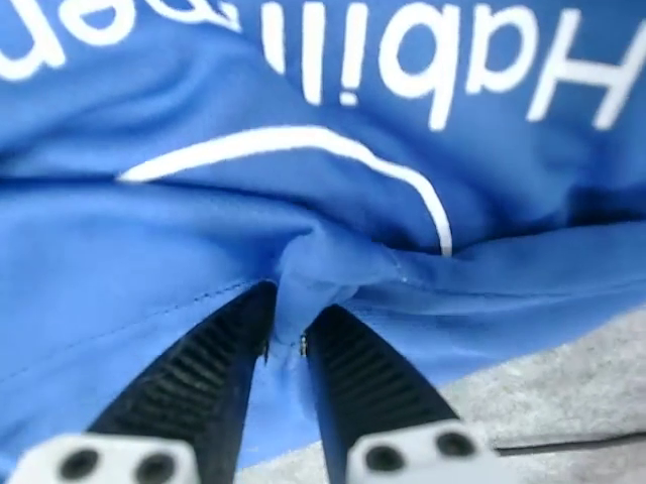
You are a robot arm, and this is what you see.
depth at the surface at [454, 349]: 13 cm.
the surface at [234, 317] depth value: 11 cm.
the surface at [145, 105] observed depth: 9 cm.
